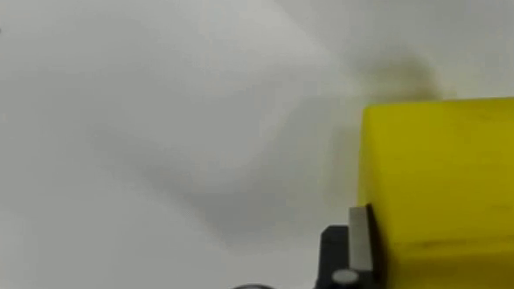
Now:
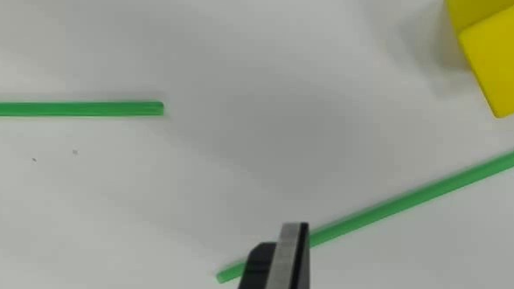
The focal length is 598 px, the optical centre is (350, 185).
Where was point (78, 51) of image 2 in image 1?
out of view
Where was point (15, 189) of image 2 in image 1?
out of view
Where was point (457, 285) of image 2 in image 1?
out of view
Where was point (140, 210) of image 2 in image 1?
out of view
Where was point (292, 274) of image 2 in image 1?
on the gripper
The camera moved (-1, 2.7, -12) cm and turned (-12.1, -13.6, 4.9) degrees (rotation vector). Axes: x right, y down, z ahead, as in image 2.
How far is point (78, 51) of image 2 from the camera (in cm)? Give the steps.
Match in image 1: out of view, so can't triangulate
Estimated depth: about 32.2 cm
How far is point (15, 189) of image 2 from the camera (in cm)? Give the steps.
Match in image 1: out of view, so can't triangulate
Estimated depth: about 38.0 cm
